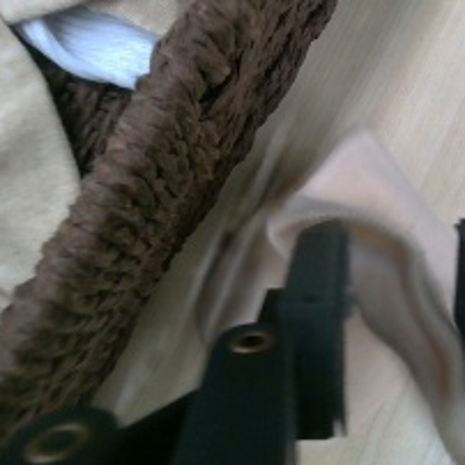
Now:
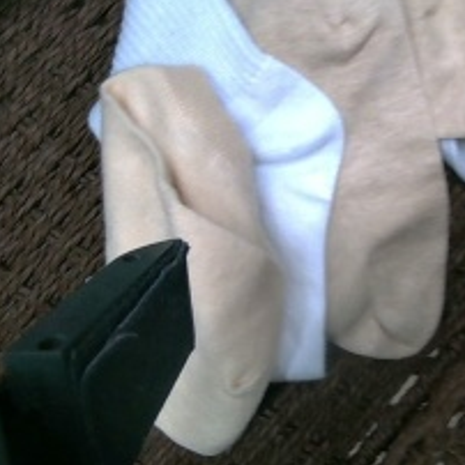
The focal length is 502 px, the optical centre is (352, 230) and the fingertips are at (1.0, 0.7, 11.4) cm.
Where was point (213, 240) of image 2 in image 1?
out of view
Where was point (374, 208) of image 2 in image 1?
out of view
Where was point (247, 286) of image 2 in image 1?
out of view
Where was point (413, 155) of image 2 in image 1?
out of view
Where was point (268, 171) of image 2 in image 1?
out of view
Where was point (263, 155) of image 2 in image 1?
out of view
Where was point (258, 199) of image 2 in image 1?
out of view
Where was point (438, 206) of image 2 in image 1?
[39, 114]
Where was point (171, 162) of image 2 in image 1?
out of view
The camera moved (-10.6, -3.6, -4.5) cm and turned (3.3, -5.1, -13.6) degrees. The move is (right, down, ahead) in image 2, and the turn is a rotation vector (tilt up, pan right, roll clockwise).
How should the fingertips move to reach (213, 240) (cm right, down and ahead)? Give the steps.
Match in image 1: out of view, so can't triangulate
Estimated depth: about 15.0 cm
Right of the camera = (x - centre x) * depth / focal length = (213 - 352) * 15.0 / 502 = -4.2 cm
Down from the camera = (y - centre y) * depth / focal length = (240 - 230) * 15.0 / 502 = 0.3 cm
From the fingertips = (right, down, depth) - fingertips = (-4.2, 0.3, 15.0) - (1.0, 0.7, 11.4) = (-5.2, -0.4, 3.6) cm
Between the fingers? no
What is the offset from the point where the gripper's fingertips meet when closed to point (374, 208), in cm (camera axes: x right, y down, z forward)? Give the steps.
Match in image 1: out of view, so can't triangulate
Estimated depth: about 20.4 cm
Right of the camera = (x - centre x) * depth / focal length = (374 - 352) * 20.4 / 502 = 0.9 cm
Down from the camera = (y - centre y) * depth / focal length = (208 - 230) * 20.4 / 502 = -0.9 cm
From the fingertips = (right, down, depth) - fingertips = (0.9, -0.9, 20.4) - (1.0, 0.7, 11.4) = (-0.1, -1.6, 9.0) cm
Between the fingers? no
